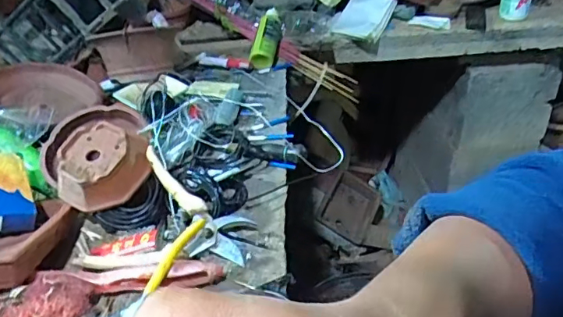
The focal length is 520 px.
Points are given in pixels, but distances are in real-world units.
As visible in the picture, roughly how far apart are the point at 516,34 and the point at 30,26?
32.70 inches

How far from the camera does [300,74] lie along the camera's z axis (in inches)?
34.55

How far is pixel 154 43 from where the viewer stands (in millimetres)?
738

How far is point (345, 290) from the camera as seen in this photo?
0.954 m

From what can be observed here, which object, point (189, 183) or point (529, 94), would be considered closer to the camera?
point (189, 183)

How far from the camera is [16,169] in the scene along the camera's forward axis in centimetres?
55.3

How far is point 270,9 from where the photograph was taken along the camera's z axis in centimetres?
89.0

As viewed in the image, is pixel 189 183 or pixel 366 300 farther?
pixel 189 183

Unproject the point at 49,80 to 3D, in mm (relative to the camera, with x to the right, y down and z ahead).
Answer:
(-337, -113, 750)

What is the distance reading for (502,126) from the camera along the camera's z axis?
1.069 m

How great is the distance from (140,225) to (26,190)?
0.129 meters

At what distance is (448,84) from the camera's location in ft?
4.662

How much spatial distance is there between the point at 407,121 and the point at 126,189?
3.774ft

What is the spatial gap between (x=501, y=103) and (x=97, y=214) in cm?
82.2

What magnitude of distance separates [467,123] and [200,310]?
39.50 inches

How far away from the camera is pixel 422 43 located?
0.928m

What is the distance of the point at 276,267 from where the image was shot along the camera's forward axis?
0.500 m

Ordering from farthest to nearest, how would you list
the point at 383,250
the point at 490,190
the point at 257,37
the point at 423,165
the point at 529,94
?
the point at 423,165, the point at 383,250, the point at 529,94, the point at 257,37, the point at 490,190

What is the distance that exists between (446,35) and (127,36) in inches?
21.98

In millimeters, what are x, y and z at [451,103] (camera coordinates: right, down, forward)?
(359, -116, 1089)

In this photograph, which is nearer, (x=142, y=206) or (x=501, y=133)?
(x=142, y=206)

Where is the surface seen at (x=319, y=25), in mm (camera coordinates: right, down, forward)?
(61, -215, 836)

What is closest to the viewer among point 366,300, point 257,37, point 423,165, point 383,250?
point 366,300
